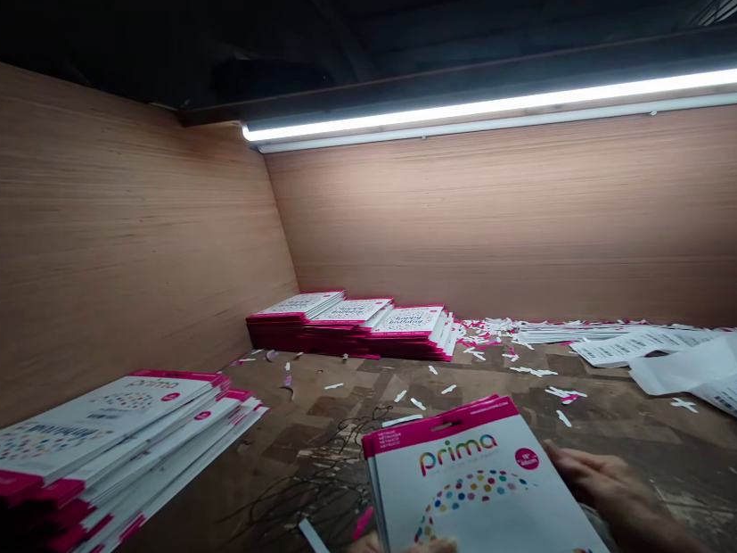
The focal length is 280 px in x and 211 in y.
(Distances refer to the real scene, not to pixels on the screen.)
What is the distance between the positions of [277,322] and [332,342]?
0.461ft

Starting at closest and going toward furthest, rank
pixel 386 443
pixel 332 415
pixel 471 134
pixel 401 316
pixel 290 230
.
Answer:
pixel 386 443, pixel 332 415, pixel 471 134, pixel 401 316, pixel 290 230

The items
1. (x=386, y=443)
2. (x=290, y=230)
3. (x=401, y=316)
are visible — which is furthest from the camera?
(x=290, y=230)

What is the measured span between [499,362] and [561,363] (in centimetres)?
11.5

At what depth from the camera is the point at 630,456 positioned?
0.29 metres

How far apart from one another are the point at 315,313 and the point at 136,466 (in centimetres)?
37.1

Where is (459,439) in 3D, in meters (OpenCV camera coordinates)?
(0.082, 0.194, 0.243)

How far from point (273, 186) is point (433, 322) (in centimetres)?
57.3

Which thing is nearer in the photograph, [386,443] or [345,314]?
[386,443]

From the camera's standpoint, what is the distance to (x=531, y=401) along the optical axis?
394 mm

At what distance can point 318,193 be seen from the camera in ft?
2.25

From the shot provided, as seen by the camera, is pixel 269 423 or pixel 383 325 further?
pixel 383 325

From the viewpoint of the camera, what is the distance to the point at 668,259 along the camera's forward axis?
509mm

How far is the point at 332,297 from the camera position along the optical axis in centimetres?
75.2

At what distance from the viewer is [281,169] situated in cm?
69.9

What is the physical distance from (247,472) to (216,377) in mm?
160

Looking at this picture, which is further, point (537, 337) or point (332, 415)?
point (537, 337)

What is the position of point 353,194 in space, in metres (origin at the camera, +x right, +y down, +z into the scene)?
(-0.031, -0.249, 0.657)

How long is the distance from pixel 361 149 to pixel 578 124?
42.3 cm

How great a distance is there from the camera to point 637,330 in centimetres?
49.9

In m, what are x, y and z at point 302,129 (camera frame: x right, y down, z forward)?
(-0.107, -0.330, 0.497)

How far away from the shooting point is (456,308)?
70.5 cm

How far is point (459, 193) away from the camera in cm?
58.1
